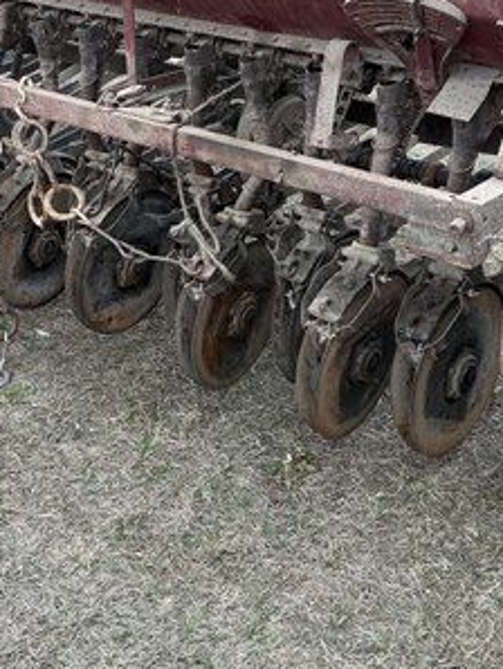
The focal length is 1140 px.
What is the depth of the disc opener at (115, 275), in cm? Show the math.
Opposite edges: (123, 198), (123, 332)
Actual size ≈ 31.1 cm
Apparent size = 332 − 198 = 134 px
Distance from the camera = focal length × actual size / apparent size = 1140 × 31.1 / 134 = 264.6 cm
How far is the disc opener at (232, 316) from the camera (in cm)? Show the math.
Opposite edges: (230, 254), (230, 388)
Actual size ≈ 29.2 cm
Apparent size = 388 − 254 = 134 px
Distance from the camera = focal length × actual size / apparent size = 1140 × 29.2 / 134 = 248.4 cm
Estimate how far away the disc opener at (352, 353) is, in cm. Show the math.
Opposite edges: (369, 281), (337, 440)
Actual size ≈ 32.9 cm
Apparent size = √((369 − 337)² + (440 − 281)²) = 162 px
Distance from the camera = focal length × actual size / apparent size = 1140 × 32.9 / 162 = 231.5 cm
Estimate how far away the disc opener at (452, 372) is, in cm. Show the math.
Opposite edges: (445, 296), (441, 457)
Actual size ≈ 30.7 cm
Apparent size = √((445 − 441)² + (457 − 296)²) = 161 px
Distance from the camera = focal length × actual size / apparent size = 1140 × 30.7 / 161 = 217.4 cm
